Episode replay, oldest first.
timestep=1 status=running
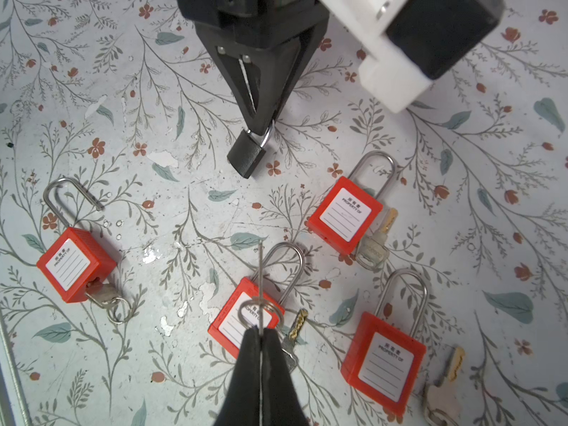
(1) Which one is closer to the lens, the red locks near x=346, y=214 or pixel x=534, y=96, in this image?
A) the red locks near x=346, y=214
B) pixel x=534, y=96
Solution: A
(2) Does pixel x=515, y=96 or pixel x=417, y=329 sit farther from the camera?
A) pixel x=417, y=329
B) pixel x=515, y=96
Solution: B
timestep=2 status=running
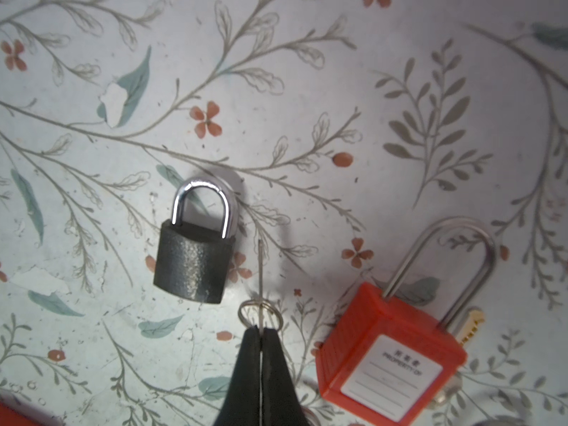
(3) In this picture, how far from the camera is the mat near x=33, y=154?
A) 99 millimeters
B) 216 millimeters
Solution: A
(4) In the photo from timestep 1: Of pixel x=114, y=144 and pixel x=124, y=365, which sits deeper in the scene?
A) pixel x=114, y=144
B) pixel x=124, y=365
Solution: A
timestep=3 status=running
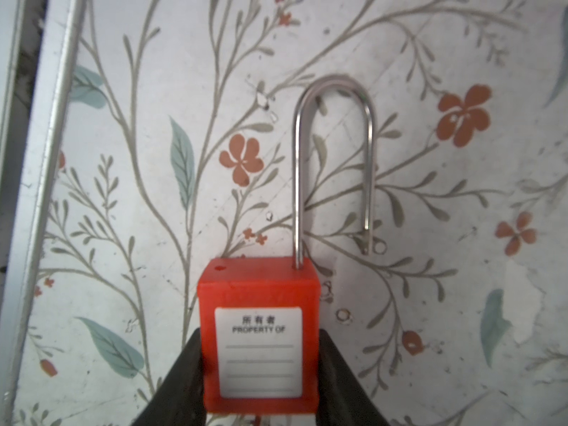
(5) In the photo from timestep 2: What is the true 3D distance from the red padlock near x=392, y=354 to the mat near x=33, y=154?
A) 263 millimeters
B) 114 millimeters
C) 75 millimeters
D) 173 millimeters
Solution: D
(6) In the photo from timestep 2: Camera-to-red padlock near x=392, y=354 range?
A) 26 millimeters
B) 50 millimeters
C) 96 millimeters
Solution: C
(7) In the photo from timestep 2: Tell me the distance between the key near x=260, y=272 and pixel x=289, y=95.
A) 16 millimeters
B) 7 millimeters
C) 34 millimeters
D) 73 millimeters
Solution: D
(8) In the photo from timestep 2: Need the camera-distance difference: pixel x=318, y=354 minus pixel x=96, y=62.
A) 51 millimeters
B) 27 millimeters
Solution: B
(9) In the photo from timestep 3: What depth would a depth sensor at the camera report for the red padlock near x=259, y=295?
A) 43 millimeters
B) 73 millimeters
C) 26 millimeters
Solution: B
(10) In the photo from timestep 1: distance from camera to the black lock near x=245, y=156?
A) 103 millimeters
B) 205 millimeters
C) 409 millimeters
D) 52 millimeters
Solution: B
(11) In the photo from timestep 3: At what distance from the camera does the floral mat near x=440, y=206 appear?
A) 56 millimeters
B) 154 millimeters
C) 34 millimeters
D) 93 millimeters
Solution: D
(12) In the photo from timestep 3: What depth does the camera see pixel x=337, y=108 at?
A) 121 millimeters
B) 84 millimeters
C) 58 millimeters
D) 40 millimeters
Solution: B
